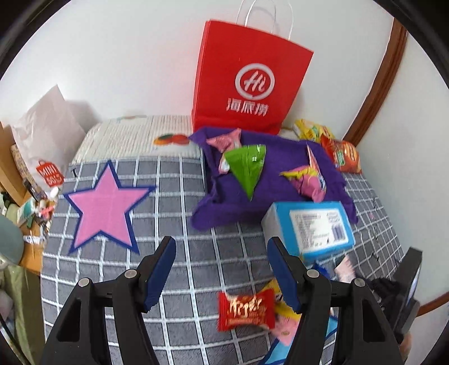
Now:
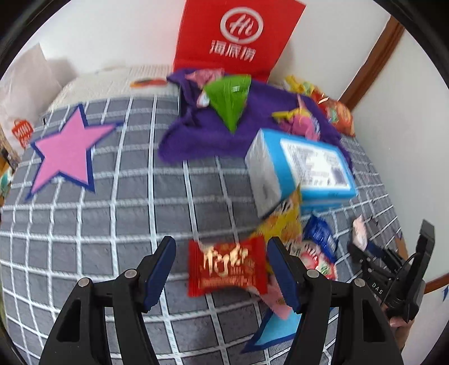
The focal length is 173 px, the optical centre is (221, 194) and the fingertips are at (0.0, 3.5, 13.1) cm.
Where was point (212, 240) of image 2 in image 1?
[236, 292]
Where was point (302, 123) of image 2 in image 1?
[309, 184]
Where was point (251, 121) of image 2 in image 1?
[267, 181]
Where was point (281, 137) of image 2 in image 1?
[290, 208]
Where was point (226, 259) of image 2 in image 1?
[246, 306]
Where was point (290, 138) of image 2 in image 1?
[298, 206]
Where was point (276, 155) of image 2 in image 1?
[286, 226]
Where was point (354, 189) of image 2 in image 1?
[352, 239]
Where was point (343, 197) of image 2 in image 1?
[341, 248]
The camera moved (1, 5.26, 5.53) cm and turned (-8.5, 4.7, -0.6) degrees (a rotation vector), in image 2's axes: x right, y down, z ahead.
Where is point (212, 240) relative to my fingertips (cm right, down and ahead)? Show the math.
Same point in image 1: (236, 292)
Lens distortion: too large to triangulate
Estimated depth ~ 17.1 cm
Right of the camera = (x - centre x) * depth / focal length = (212 - 221) * 17.1 / 173 = -0.9 cm
Down from the camera = (y - centre y) * depth / focal length = (240 - 194) * 17.1 / 173 = 4.5 cm
Offset = (right, down, depth) - fingertips = (-0.9, 4.5, 17.1) - (0.0, 3.5, 13.1) = (-0.9, 1.0, 4.0) cm
Between the fingers? no
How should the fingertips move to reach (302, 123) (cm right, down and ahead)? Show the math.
Same point in image 1: (309, 184)
Lens distortion: too large to triangulate
Estimated depth ~ 23.8 cm
Right of the camera ~ 12.9 cm
Down from the camera ~ -11.5 cm
Offset = (right, down, depth) - fingertips = (12.9, -11.5, 23.8) - (0.0, 3.5, 13.1) = (12.9, -15.0, 10.7) cm
Between the fingers? no
